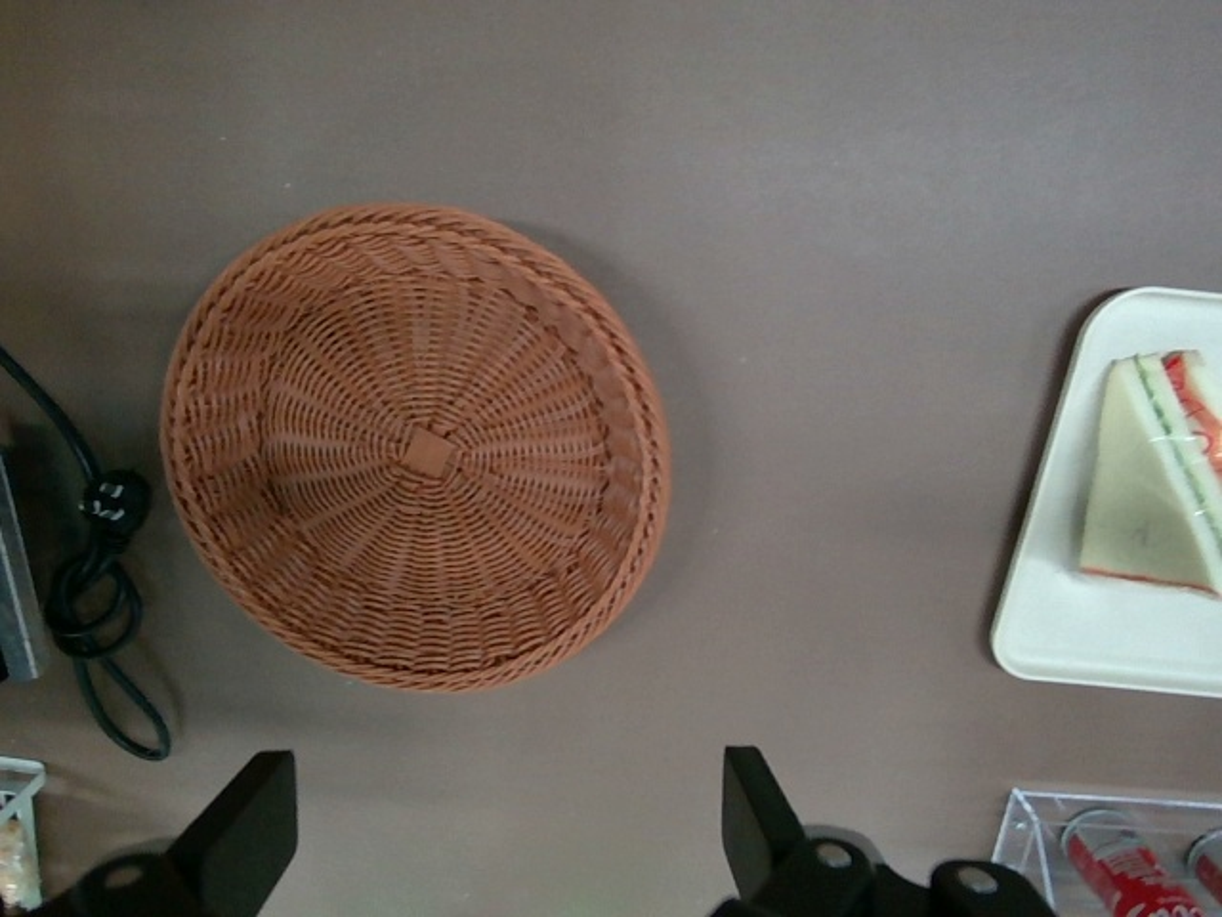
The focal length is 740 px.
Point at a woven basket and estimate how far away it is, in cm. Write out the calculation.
Position in the image: (413, 428)
Edges: (163, 448), (667, 448)
Apparent size = 667 − 163 = 504 px
Physical size ≈ 28.8 cm
Depth = focal length × physical size ÷ apparent size = 740 × 28.8 ÷ 504 = 42.3 cm
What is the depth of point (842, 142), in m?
0.41
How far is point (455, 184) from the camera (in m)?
0.43
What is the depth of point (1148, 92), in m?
0.40
